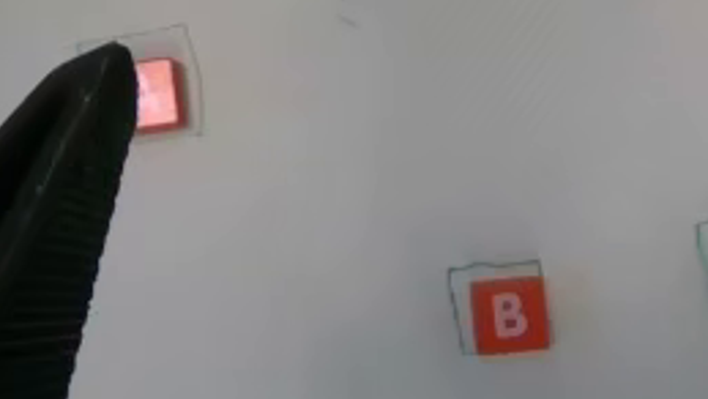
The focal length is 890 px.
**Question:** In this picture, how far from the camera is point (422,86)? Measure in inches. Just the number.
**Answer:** 15.1

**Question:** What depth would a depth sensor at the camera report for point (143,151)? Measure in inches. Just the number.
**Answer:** 15.3

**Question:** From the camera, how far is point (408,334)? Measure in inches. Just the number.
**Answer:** 15.1

